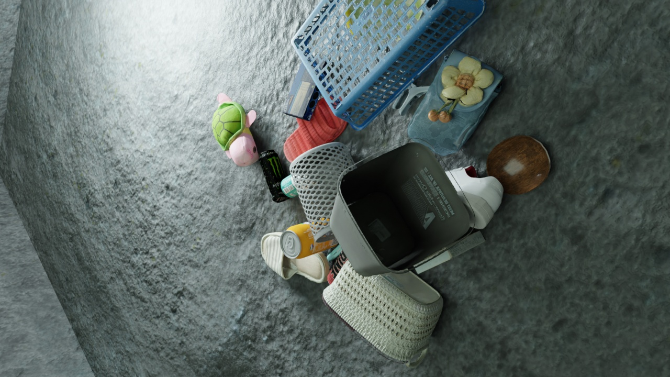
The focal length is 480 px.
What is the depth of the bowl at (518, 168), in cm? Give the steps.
Opposite edges: (486, 164), (550, 164)
Real size across the line of sight ~ 11.6 cm
Apparent size = 550 - 486 = 64 px
Depth = focal length * real size / apparent size = 480 * 11.6 / 64 = 87.0 cm
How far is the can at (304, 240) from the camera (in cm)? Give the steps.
Opposite edges: (284, 255), (334, 239)
Real size across the line of sight ~ 12.5 cm
Apparent size = sqrt((334 - 284)**2 + (255 - 239)**2) = 52 px
Depth = focal length * real size / apparent size = 480 * 12.5 / 52 = 115.4 cm
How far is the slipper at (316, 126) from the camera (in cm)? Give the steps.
Opposite edges: (286, 159), (337, 116)
Real size across the line of sight ~ 16.1 cm
Apparent size = sqrt((337 - 286)**2 + (159 - 116)**2) = 67 px
Depth = focal length * real size / apparent size = 480 * 16.1 / 67 = 115.3 cm
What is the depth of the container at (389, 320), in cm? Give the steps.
Opposite edges: (338, 273), (429, 342)
Real size across the line of sight ~ 24.4 cm
Apparent size = sqrt((429 - 338)**2 + (342 - 273)**2) = 114 px
Depth = focal length * real size / apparent size = 480 * 24.4 / 114 = 102.7 cm
